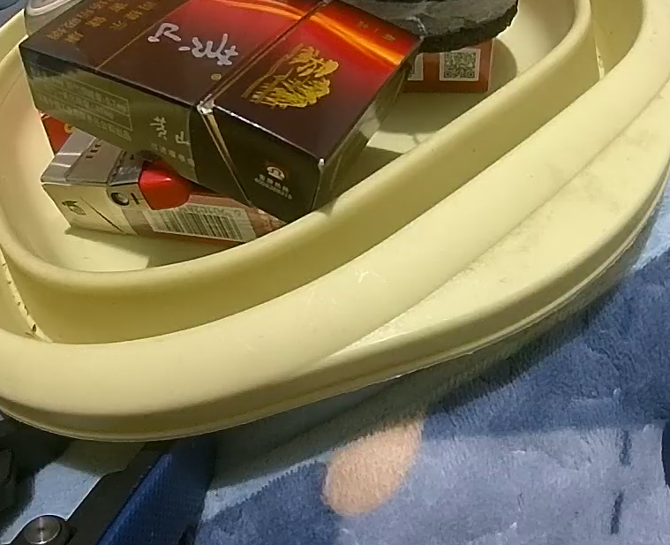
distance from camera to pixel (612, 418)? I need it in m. The estimated depth of pixel (612, 418) from the camera is 0.113 m.
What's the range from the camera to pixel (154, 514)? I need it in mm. The camera is separated from pixel (154, 514) by 92 mm.
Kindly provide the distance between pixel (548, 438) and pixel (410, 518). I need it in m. Pixel (548, 438) and pixel (410, 518) are 0.035 m apart.
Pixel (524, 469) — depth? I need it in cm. The distance from the camera to pixel (524, 469) is 10.8 cm.
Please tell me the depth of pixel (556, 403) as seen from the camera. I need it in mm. The distance from the camera to pixel (556, 403) is 117 mm.
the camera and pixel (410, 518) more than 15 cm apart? nope
